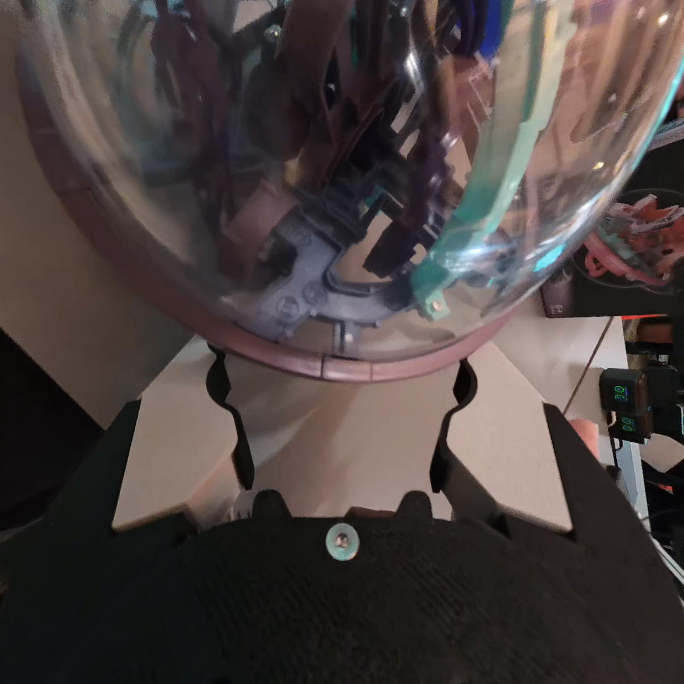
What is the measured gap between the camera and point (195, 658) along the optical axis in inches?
1.50

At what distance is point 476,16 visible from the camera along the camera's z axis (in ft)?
0.148

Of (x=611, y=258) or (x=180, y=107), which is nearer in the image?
(x=180, y=107)

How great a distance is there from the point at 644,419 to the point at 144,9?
795 mm

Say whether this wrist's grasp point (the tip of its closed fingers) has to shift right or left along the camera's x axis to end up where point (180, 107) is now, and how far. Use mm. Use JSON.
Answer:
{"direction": "left", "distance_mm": 27}

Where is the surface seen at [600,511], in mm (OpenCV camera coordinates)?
(52, 34, 58)

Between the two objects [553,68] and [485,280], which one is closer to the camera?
[553,68]

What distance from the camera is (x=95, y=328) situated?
12.3 cm

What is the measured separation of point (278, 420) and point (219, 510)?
10.4cm

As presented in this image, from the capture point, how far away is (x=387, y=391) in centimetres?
22.1

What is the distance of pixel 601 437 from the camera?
1.817 feet

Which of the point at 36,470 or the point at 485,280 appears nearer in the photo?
the point at 485,280

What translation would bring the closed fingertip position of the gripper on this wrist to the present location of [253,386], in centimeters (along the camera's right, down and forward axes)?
(-5.0, 4.0, 0.9)

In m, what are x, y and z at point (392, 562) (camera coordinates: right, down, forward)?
(0.008, 0.036, 0.047)

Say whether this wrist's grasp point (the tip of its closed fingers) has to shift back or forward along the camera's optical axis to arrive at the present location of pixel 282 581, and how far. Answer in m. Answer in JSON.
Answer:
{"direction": "back", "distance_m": 0.108}

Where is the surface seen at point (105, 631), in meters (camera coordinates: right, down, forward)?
(-0.033, 0.041, 0.040)

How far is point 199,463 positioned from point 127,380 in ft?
0.297

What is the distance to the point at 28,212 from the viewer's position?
11.0 centimetres

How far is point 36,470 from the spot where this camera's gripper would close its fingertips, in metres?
0.208

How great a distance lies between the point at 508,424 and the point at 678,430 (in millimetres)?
761

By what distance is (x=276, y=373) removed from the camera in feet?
0.554

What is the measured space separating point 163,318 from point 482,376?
13.9 cm

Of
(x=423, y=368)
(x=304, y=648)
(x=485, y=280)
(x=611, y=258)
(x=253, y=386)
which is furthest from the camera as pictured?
(x=611, y=258)

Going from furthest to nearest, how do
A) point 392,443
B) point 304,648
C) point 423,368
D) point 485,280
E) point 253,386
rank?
point 392,443 > point 253,386 > point 423,368 > point 485,280 > point 304,648

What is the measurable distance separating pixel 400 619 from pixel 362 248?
6.4 cm

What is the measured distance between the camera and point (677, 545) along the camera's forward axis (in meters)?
2.174

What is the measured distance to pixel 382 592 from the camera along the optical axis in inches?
1.73
